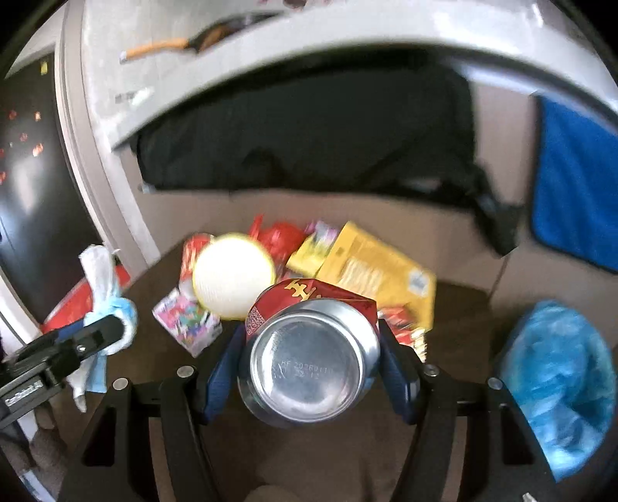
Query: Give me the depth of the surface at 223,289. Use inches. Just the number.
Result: 10.7
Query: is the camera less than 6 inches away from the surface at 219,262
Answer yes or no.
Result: No
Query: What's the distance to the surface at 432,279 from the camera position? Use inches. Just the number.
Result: 11.3
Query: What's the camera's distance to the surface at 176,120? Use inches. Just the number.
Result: 12.6
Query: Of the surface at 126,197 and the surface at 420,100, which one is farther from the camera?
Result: surface at 126,197
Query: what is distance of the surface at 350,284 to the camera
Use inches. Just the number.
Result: 10.1
